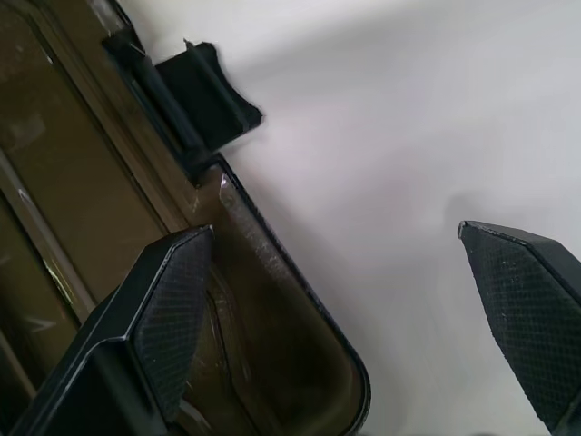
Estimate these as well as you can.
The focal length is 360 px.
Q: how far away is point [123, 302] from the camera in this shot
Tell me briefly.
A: Approximately 63 mm.
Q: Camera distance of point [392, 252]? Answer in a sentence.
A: The depth is 108 mm.
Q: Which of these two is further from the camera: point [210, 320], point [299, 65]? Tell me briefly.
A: Point [299, 65], I'd say.
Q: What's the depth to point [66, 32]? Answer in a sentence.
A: I'd estimate 113 mm.
